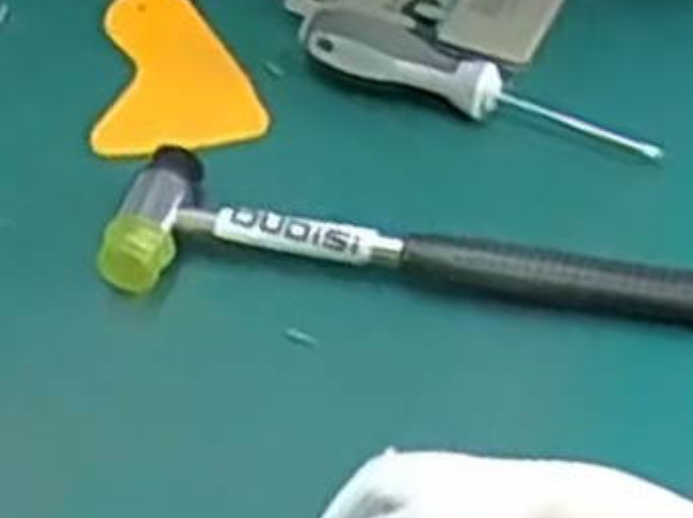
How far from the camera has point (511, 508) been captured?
36.6cm

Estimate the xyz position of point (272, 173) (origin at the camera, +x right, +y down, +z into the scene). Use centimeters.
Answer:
(-3.0, -3.5, 61.2)

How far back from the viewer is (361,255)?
56.1cm

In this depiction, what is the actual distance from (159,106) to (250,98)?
38mm

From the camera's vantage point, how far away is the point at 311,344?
56.1 cm

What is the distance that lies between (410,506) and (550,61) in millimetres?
300

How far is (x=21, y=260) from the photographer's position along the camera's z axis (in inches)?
23.05

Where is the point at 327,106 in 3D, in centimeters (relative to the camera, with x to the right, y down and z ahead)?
(-0.8, -6.3, 62.5)

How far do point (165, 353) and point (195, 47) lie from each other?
15.4cm

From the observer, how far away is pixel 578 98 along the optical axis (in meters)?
0.607

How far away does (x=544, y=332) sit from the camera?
21.79 inches

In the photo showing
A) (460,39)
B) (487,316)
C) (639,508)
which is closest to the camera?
(639,508)

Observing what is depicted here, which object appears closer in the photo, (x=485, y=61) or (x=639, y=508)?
(x=639, y=508)

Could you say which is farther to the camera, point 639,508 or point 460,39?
point 460,39

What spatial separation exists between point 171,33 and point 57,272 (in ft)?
0.452

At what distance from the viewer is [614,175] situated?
1.972ft

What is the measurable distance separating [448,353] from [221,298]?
8.7cm

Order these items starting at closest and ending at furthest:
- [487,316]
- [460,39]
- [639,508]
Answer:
1. [639,508]
2. [487,316]
3. [460,39]

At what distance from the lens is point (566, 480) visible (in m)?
0.386

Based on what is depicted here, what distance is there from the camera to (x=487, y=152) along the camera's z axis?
0.608 meters

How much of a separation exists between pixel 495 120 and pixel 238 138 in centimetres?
10.5

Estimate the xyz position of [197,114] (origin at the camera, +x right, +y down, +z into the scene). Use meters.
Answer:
(-0.061, -0.060, 0.630)
